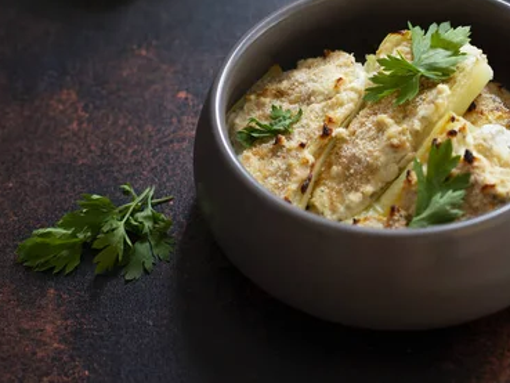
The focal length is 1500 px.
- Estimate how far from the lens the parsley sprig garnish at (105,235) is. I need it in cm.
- about 57.5 cm
